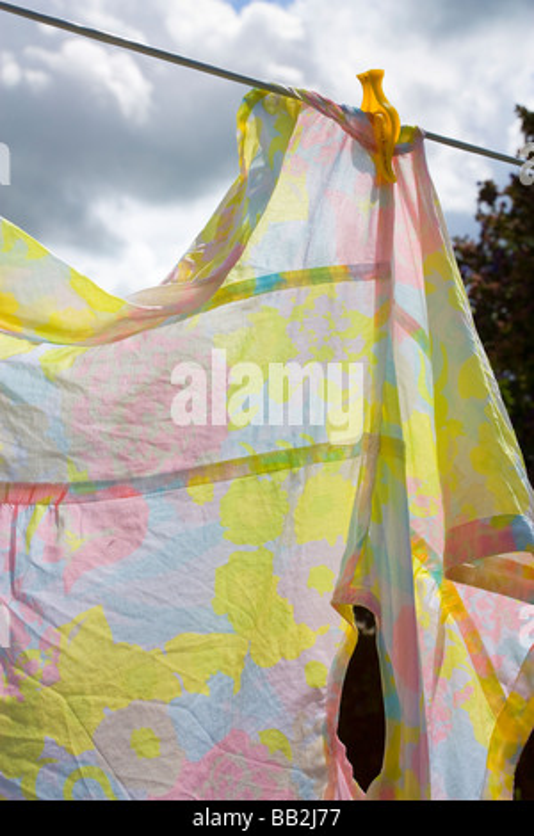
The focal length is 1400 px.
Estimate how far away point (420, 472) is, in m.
0.875
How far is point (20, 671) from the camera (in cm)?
79.2
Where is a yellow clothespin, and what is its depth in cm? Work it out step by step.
Location: (381, 121)
Edge pixels: (371, 70), (392, 182)
Size in the image = sqrt((392 - 371)^2 + (182 - 70)^2) = 114 px
Actual size: about 7.3 cm
Depth = focal length * actual size / size in the image = 1400 * 7.3 / 114 = 89.6 cm
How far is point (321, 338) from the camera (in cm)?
87.2
